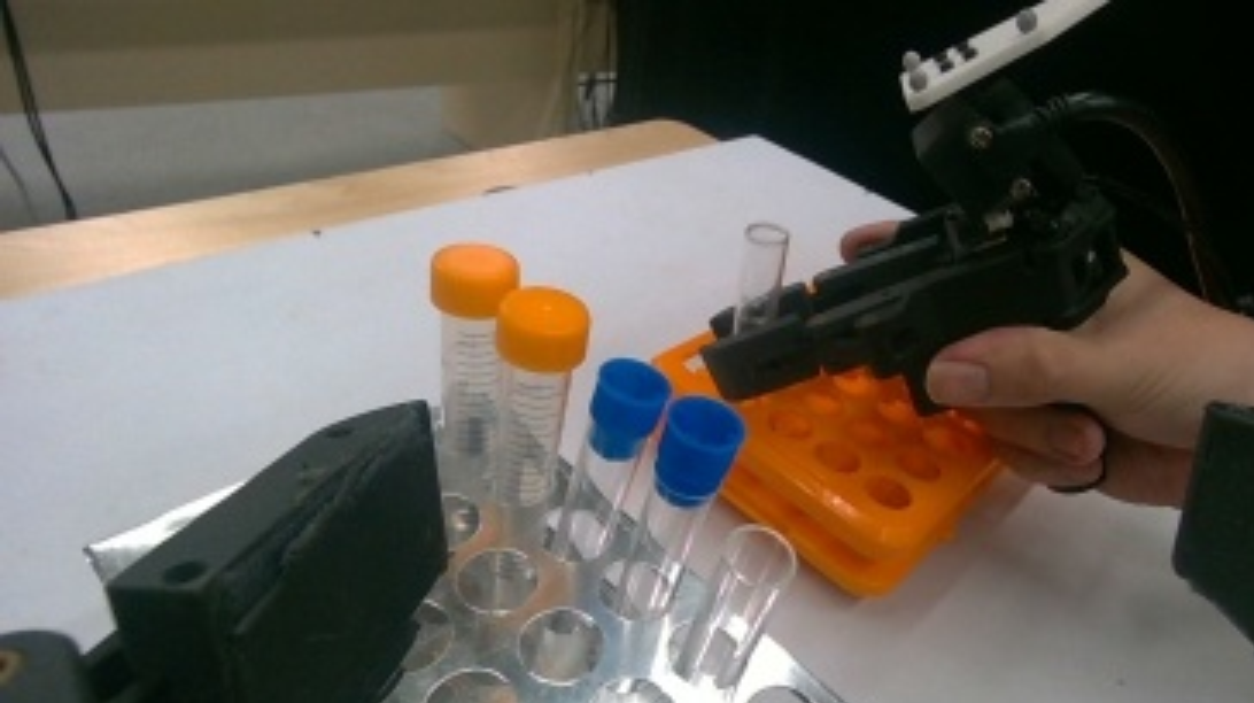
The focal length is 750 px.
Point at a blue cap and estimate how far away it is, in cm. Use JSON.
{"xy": [701, 439], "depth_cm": 14.9}
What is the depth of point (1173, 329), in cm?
23.3
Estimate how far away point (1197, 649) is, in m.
0.30
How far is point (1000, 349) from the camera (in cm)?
22.5
